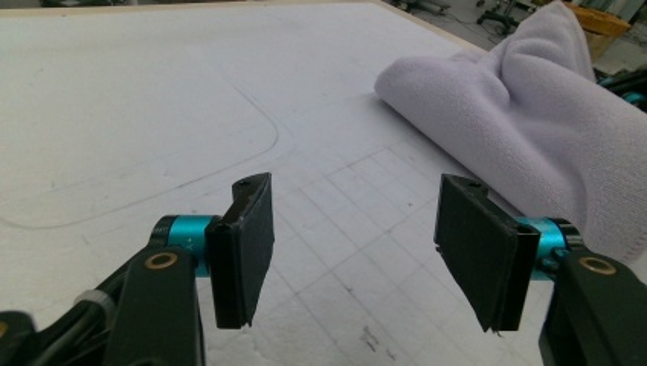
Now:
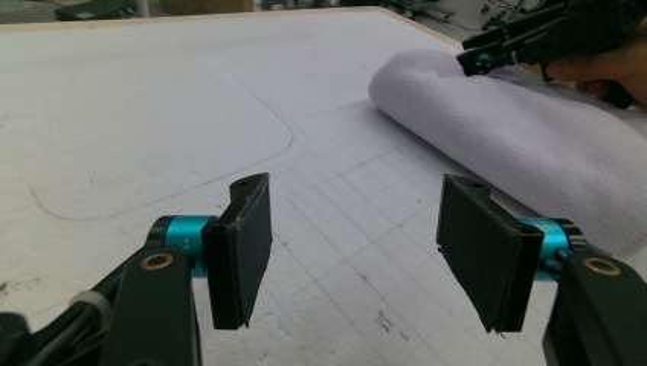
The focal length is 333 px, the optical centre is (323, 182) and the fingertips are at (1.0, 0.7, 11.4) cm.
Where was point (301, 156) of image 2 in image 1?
[285, 156]
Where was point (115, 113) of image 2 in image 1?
[84, 109]
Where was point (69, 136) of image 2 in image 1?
[31, 134]
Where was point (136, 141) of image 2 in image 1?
[106, 139]
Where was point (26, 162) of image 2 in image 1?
out of view
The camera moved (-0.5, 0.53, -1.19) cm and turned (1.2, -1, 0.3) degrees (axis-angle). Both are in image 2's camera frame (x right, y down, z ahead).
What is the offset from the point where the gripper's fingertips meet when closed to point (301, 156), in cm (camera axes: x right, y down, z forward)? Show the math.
Match in image 1: (285, 156)
Lens distortion: small
Corrected for the turn = (285, 156) rotated by (-1.2, 1, -0.3) degrees = (291, 163)
Shift in x = 291 - 301 = -10 px
Pixels from centre = 291 - 323 = -32 px
Depth = (focal length * move right - pixels from centre * move ahead) / shift = (333 * (-0.5) - (-32) * (-1.19)) / (-10) = (-166.5 - 38.08) / (-10) = -204.58 / (-10) = 20.5 cm
Right of the camera = (x - centre x) * depth / focal length = (301 - 323) * 20.5 / 333 = -1.4 cm
Down from the camera = (y - centre y) * depth / focal length = (156 - 182) * 20.5 / 333 = -1.6 cm
Offset = (right, down, depth) - fingertips = (-1.4, -1.6, 20.5) - (1.0, 0.7, 11.4) = (-2.4, -2.3, 9.1) cm
Would closing now pinch that exact spot? no
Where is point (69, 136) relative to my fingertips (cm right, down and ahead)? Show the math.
Match in image 1: (31, 134)
Lens distortion: small
Corrected for the turn = (31, 134) rotated by (-1.2, 1, -0.3) degrees = (42, 143)
Shift in x = 42 - 69 = -27 px
Pixels from centre = 42 - 323 = -281 px
Depth = (focal length * move right - pixels from centre * move ahead) / shift = (333 * (-0.5) - (-281) * (-1.19)) / (-27) = (-166.5 - 334.39) / (-27) = -500.89 / (-27) = 18.6 cm
Right of the camera ≈ -14.4 cm
Down from the camera ≈ -2.6 cm
Offset = (right, down, depth) - fingertips = (-14.4, -2.6, 18.6) - (1.0, 0.7, 11.4) = (-15.4, -3.3, 7.2) cm
Would closing now pinch that exact spot? no
